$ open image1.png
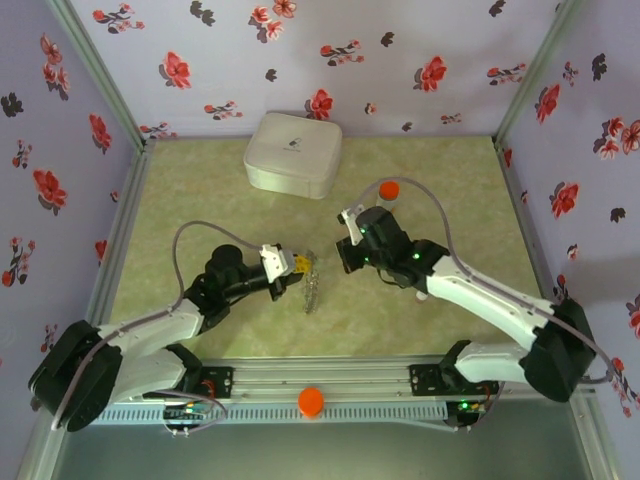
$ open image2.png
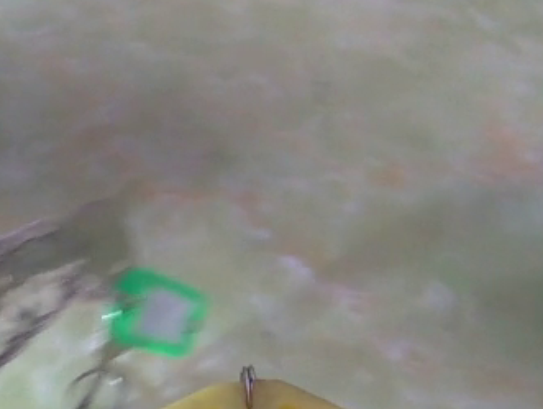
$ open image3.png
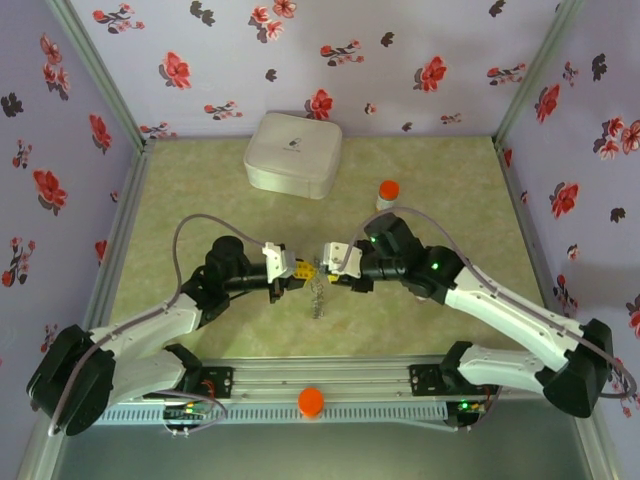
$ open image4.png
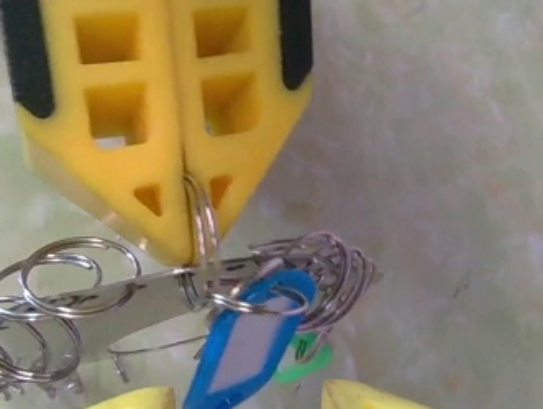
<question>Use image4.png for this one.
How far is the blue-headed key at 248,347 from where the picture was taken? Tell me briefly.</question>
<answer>About 0.121 metres from the camera.</answer>
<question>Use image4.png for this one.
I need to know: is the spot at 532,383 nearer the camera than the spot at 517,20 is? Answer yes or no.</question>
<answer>yes</answer>
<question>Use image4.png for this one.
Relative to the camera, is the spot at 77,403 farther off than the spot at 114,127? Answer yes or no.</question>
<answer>yes</answer>
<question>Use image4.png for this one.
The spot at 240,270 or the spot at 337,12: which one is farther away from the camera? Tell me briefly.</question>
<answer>the spot at 337,12</answer>
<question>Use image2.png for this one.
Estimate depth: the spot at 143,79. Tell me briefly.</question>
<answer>About 0.317 metres from the camera.</answer>
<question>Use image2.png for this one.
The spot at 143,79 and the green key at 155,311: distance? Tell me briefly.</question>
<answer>0.117 metres or so.</answer>
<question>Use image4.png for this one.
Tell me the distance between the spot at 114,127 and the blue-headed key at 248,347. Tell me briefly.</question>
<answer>Roughly 0.047 metres.</answer>
